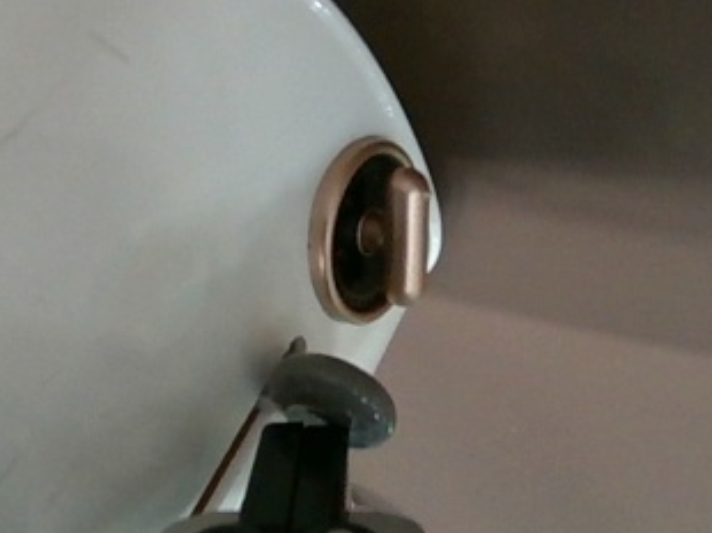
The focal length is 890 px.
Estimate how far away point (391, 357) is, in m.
0.348
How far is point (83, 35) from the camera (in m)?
0.163
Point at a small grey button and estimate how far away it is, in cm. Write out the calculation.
Location: (336, 394)
Endpoints: (277, 368), (394, 427)
Size in the image = sqrt((394 - 277)**2 + (427 - 368)**2) = 131 px
Actual size ~ 2.3 cm
Depth = focal length * actual size / size in the image = 890 * 2.3 / 131 = 15.6 cm
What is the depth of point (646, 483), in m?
0.331
